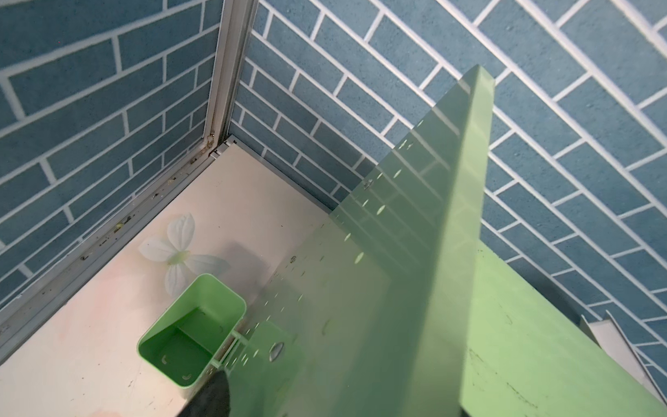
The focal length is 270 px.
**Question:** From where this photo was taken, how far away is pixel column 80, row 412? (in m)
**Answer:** It's roughly 0.257 metres from the lens.

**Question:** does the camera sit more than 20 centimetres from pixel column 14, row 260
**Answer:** yes

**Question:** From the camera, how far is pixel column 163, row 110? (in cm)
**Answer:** That's 37.2 centimetres.

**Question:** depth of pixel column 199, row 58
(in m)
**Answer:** 0.383 metres, roughly.

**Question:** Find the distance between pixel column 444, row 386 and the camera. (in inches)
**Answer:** Looks like 2.0 inches.

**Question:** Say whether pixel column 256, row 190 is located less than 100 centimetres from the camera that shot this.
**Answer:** yes

